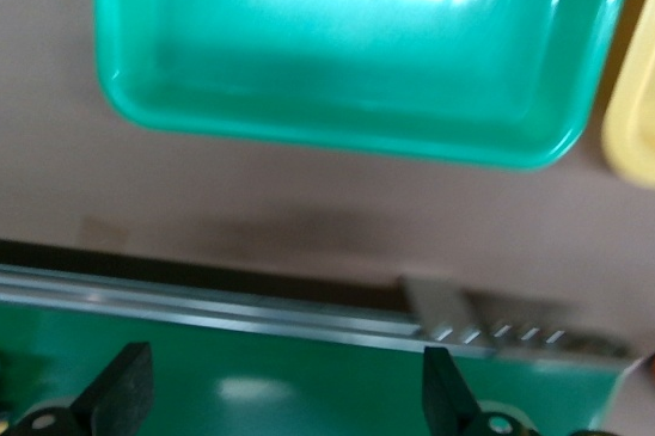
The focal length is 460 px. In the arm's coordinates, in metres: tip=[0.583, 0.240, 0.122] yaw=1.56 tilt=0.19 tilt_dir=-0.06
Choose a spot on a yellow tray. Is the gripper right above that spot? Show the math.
Yellow tray: at (652, 127)
Spot straight below the gripper: (304, 224)
Offset right in the image ≈ 0.200 m
Offset up in the image ≈ 0.060 m
Image right, in the arm's axes = (cos(yaw), sin(yaw)) = (cos(1.56), sin(1.56)) = (0.011, 1.000)
Image up, in the arm's axes = (-sin(yaw), cos(yaw)) = (-1.000, 0.011)
Move = offset right × image right + offset up × image up = 0.200 × (0.011, 1.000) + 0.060 × (-1.000, 0.011) = (-0.058, 0.201) m
Target = tip + move = (0.583, 0.240) + (-0.058, 0.201) = (0.525, 0.441) m
Length of the move = √((-0.058)² + 0.201²) = 0.209 m
Lined up (within 0.02 m)? 0.209 ≥ 0.02, so no
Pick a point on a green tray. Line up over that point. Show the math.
Green tray: at (427, 29)
Spot straight below the gripper: (304, 224)
Offset right in the image ≈ 0.069 m
Offset up in the image ≈ 0.113 m
Image right, in the arm's axes = (cos(yaw), sin(yaw)) = (cos(1.56), sin(1.56)) = (0.011, 1.000)
Image up, in the arm's axes = (-sin(yaw), cos(yaw)) = (-1.000, 0.011)
Move = offset right × image right + offset up × image up = 0.069 × (0.011, 1.000) + 0.113 × (-1.000, 0.011) = (-0.112, 0.070) m
Target = tip + move = (0.583, 0.240) + (-0.112, 0.070) = (0.471, 0.310) m
Length of the move = √((-0.112)² + 0.070²) = 0.132 m
Lined up before the move (within 0.02 m)? 0.132 ≥ 0.02, so no
